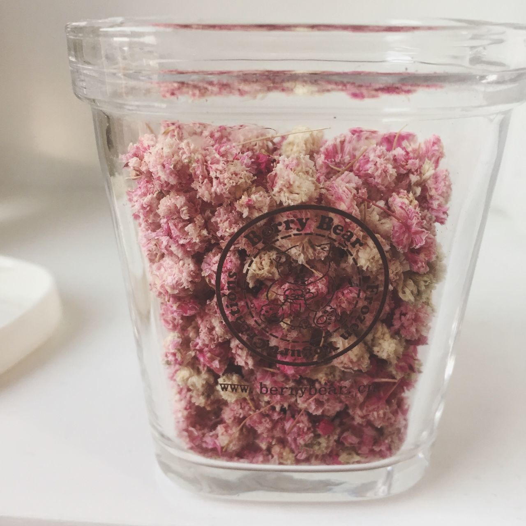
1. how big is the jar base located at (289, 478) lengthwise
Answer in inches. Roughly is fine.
It measures roughly 2 in.
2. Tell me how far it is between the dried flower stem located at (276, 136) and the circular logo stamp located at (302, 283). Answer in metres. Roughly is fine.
Around 0.02 m.
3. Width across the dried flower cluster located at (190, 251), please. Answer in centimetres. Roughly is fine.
roughly 5 cm
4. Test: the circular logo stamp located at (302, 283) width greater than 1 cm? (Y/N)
Y
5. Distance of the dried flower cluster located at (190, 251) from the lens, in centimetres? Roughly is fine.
12 cm or so.
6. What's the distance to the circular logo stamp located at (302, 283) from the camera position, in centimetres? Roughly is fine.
12 cm or so.
